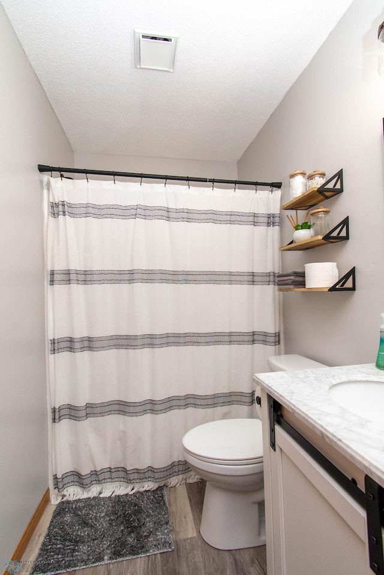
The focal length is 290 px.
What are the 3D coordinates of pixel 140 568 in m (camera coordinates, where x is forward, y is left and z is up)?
(1.26, 0.22, -1.23)

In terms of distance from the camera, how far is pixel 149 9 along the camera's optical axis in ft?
4.33

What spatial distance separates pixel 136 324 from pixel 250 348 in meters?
0.77

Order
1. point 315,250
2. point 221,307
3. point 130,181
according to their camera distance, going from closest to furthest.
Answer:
point 315,250 < point 221,307 < point 130,181

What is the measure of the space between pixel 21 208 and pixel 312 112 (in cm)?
163

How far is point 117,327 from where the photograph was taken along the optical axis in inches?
69.8

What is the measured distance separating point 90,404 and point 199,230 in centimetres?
128

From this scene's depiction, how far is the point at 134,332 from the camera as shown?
178 cm

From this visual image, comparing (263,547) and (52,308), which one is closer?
(263,547)

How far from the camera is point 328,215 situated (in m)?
1.46

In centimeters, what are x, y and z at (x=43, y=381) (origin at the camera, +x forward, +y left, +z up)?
(168, 87, -55)

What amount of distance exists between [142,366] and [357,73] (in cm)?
183

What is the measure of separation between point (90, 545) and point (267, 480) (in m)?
0.99

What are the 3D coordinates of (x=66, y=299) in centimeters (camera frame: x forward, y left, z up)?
(171, 74, -7)

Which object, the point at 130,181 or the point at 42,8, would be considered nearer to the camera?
the point at 42,8

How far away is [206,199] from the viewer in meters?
1.89

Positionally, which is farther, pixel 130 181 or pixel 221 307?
pixel 130 181

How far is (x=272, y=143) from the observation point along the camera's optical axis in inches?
82.2

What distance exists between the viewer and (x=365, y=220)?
48.6 inches

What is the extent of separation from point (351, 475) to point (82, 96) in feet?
7.60

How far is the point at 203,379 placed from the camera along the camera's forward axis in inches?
74.1

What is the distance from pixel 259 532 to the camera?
1.39 meters

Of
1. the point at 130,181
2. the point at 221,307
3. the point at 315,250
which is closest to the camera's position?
the point at 315,250
